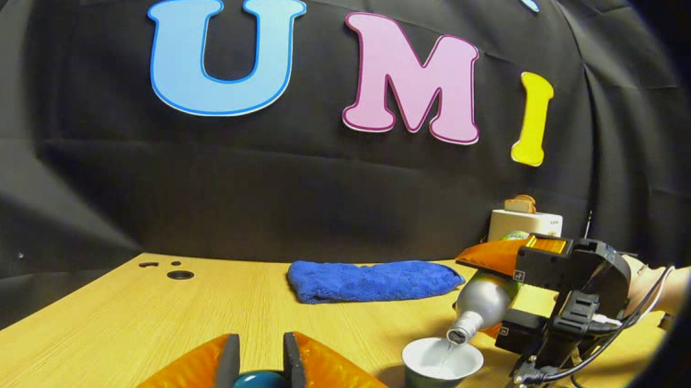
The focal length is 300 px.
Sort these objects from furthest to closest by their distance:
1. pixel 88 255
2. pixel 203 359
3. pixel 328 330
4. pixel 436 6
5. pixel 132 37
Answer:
pixel 436 6 > pixel 88 255 > pixel 132 37 > pixel 328 330 > pixel 203 359

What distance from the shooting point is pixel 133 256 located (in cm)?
56.9

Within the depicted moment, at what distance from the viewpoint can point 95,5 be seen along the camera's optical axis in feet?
1.165

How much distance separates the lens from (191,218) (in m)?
0.584

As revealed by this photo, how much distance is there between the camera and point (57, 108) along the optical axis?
383 mm

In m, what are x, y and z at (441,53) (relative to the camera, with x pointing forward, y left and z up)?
(0.658, -0.269, 0.397)

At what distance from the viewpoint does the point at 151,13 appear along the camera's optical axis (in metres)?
0.415

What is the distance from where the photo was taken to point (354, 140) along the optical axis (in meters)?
0.641

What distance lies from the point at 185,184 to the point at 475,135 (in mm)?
718

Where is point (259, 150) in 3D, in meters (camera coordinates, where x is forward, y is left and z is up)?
(0.584, 0.173, 0.102)

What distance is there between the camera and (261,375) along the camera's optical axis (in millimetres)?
99

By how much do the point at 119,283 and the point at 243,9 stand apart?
0.669 meters

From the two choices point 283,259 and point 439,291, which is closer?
point 439,291

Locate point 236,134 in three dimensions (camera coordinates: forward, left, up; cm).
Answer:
(55.9, 21.3, 13.8)

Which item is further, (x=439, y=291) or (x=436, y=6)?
(x=436, y=6)

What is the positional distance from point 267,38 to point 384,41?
0.267 metres

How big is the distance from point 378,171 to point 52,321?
680 millimetres

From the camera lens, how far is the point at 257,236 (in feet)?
2.089

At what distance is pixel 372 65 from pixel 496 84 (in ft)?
1.314

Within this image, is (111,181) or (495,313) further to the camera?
(111,181)

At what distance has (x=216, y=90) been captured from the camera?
1.680 ft

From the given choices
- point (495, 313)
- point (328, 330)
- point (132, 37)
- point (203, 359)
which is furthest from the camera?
point (132, 37)

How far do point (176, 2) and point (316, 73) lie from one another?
36.2 cm
